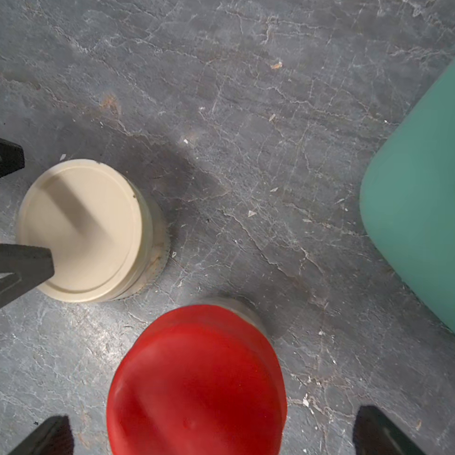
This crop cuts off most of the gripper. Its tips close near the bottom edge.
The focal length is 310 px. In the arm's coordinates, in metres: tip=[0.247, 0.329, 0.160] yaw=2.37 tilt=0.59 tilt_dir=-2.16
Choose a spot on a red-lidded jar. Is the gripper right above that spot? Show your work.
Red-lidded jar: at (197, 408)
Spot straight below the gripper: (212, 422)
Gap right in the picture: about -0.006 m
Gap up in the picture: about 0.004 m
Picture right, in the arm's axes = (cos(yaw), sin(yaw)) = (cos(2.37), sin(2.37)) = (-0.717, 0.697)
Picture up, in the arm's axes = (-sin(yaw), cos(yaw)) = (-0.697, -0.717)
Move = gap right * picture right + gap up * picture up = -0.006 * (-0.717, 0.697) + 0.004 * (-0.697, -0.717) = (0.002, -0.007) m
New position = tip + move = (0.247, 0.329) + (0.002, -0.007) = (0.249, 0.322) m
Length of the move = sqrt(0.002^2 + (-0.007)^2) = 0.007 m
Lined up (within 0.02 m)? 0.007 < 0.02, so yes
